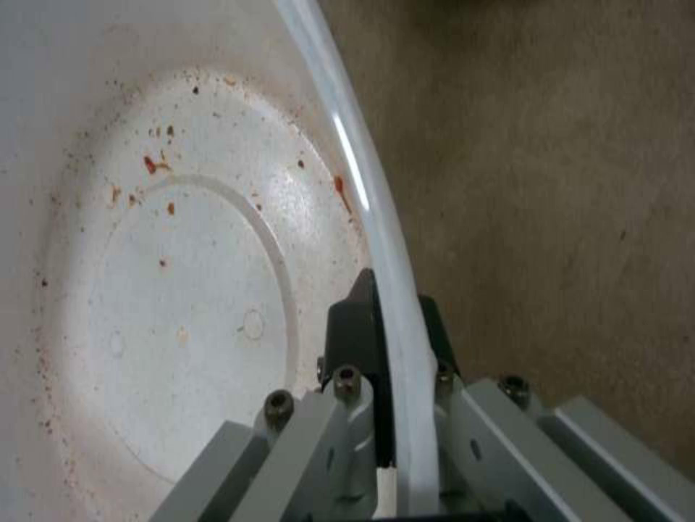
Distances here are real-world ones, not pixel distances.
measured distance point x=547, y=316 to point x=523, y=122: 270 mm.
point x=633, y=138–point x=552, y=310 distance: 247 mm.
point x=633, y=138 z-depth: 559 mm.
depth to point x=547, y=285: 641 mm.
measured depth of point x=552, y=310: 645 mm.
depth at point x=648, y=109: 540 mm.
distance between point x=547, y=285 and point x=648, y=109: 253 mm.
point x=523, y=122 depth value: 605 mm.
